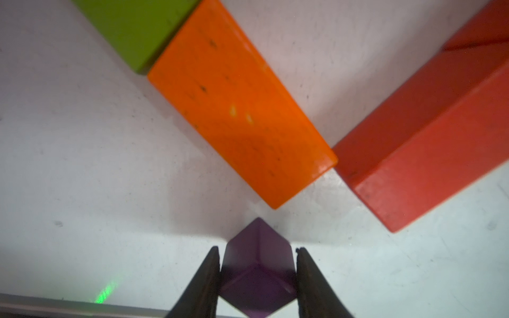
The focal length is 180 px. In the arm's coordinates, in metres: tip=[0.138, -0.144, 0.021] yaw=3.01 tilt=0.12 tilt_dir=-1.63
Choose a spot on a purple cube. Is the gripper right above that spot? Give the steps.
Purple cube: at (257, 272)
Where the gripper would land: (255, 256)
Error right in the image: about 0.001 m
Error up in the image: about 0.007 m, ignoring height (the point only appears below the landing spot because of the viewpoint)
Image right, in the arm's axes = (cos(yaw), sin(yaw)) = (cos(3.01), sin(3.01)) = (-0.991, 0.131)
Image up, in the arm's axes = (-sin(yaw), cos(yaw)) = (-0.131, -0.991)
Move = error right * image right + error up * image up = 0.001 * (-0.991, 0.131) + 0.007 * (-0.131, -0.991) = (-0.002, -0.007) m
Goal = tip + move = (0.138, -0.144) + (-0.002, -0.007) = (0.136, -0.151) m
Length of the move = sqrt((-0.002)^2 + (-0.007)^2) = 0.007 m
Lined up (within 0.02 m)? 0.007 < 0.02, so yes
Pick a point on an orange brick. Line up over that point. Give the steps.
Orange brick: at (242, 109)
Where the gripper would land: (255, 256)
Error right in the image: about -0.004 m
Error up in the image: about 0.074 m
Image right, in the arm's axes = (cos(yaw), sin(yaw)) = (cos(3.01), sin(3.01)) = (-0.991, 0.131)
Image up, in the arm's axes = (-sin(yaw), cos(yaw)) = (-0.131, -0.991)
Move = error right * image right + error up * image up = -0.004 * (-0.991, 0.131) + 0.074 * (-0.131, -0.991) = (-0.006, -0.074) m
Goal = tip + move = (0.138, -0.144) + (-0.006, -0.074) = (0.132, -0.218) m
Length of the move = sqrt((-0.006)^2 + (-0.074)^2) = 0.074 m
Lined up already (within 0.02 m)? 0.074 >= 0.02, so no
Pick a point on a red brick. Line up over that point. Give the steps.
Red brick: at (426, 143)
Where the gripper would land: (255, 256)
Error right in the image: about 0.057 m
Error up in the image: about 0.064 m
Image right, in the arm's axes = (cos(yaw), sin(yaw)) = (cos(3.01), sin(3.01)) = (-0.991, 0.131)
Image up, in the arm's axes = (-sin(yaw), cos(yaw)) = (-0.131, -0.991)
Move = error right * image right + error up * image up = 0.057 * (-0.991, 0.131) + 0.064 * (-0.131, -0.991) = (-0.065, -0.056) m
Goal = tip + move = (0.138, -0.144) + (-0.065, -0.056) = (0.073, -0.200) m
Length of the move = sqrt((-0.065)^2 + (-0.056)^2) = 0.086 m
Lined up already (within 0.02 m)? 0.086 >= 0.02, so no
